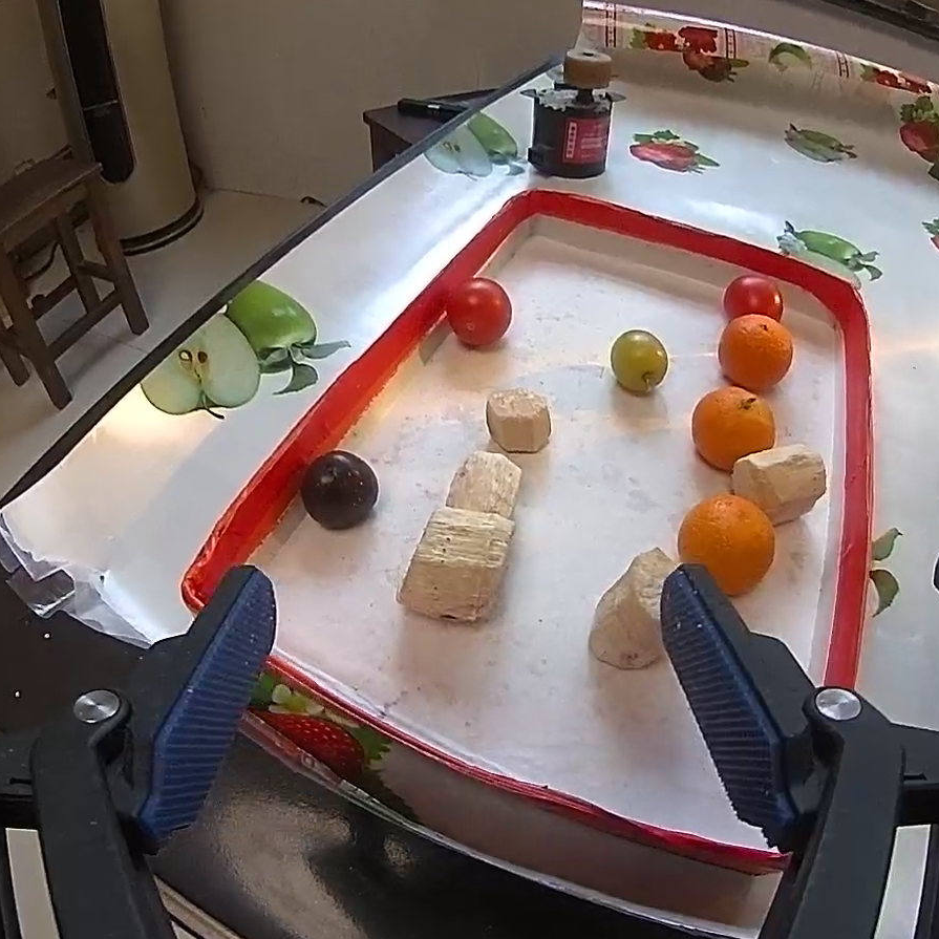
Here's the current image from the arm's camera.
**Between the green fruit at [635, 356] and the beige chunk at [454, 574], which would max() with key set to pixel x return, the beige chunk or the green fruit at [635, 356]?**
the green fruit

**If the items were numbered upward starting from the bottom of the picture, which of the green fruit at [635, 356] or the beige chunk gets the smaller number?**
the beige chunk

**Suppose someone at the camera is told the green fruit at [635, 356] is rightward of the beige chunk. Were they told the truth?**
yes

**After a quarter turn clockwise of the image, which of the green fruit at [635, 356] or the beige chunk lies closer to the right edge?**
the green fruit

